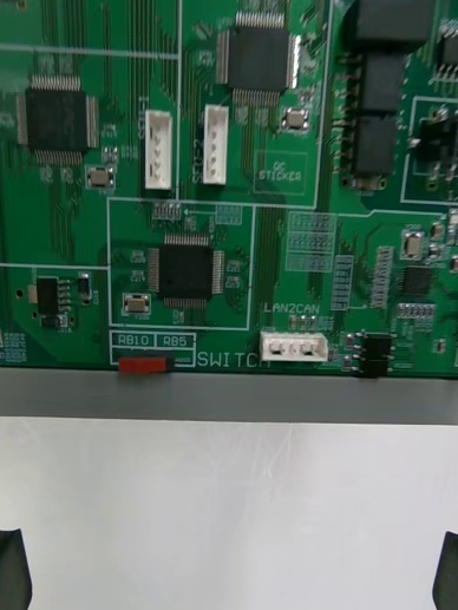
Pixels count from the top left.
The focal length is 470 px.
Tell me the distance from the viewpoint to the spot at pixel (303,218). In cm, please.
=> approx. 8.5 cm
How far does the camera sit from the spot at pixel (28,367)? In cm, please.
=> approx. 9.1 cm
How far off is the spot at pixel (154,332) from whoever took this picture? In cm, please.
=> approx. 9.0 cm
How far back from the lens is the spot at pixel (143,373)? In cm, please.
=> approx. 9.2 cm
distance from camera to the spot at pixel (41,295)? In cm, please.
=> approx. 8.7 cm
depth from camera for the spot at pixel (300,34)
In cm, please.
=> approx. 7.9 cm
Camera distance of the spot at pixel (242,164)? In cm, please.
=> approx. 8.3 cm
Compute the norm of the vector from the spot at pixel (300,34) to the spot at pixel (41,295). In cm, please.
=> approx. 6.5 cm
